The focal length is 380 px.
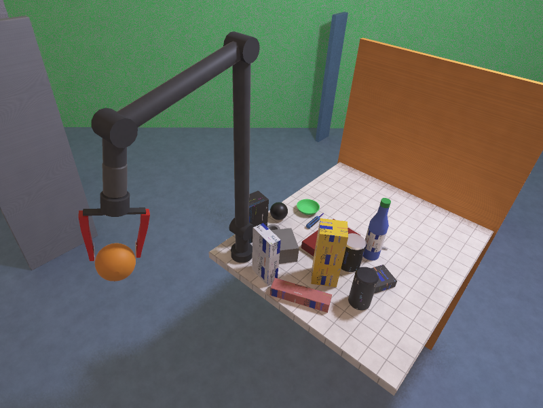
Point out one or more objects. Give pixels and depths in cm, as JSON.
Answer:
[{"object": "bottle", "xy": [377, 231], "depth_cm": 120.3}, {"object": "box", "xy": [265, 253], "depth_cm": 110.7}, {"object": "ball", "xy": [278, 211], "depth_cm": 137.9}, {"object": "can", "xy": [353, 253], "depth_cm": 117.7}]

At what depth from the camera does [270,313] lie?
2046mm

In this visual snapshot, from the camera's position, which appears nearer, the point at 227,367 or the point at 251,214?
the point at 251,214

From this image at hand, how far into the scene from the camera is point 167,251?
236.7 cm

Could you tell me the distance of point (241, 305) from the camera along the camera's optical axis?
207.8cm

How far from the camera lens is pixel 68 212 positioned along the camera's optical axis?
221.3 centimetres

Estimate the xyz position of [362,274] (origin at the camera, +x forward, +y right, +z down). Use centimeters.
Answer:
(106.8, 25.6, 19.7)

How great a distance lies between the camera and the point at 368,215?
57.81 inches

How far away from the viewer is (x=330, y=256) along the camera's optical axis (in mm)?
1106

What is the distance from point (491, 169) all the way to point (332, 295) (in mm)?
733

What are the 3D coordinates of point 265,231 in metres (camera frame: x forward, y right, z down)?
(1.105, -0.019, 0.080)

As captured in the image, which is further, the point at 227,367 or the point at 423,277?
the point at 227,367

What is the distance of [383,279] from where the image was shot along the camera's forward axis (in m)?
1.178

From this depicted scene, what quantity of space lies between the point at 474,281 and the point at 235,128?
78.28 inches

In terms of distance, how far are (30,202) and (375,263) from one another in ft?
5.900

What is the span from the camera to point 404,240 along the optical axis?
1368mm

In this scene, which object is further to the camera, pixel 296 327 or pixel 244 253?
pixel 296 327

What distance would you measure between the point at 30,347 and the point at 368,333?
5.427 ft
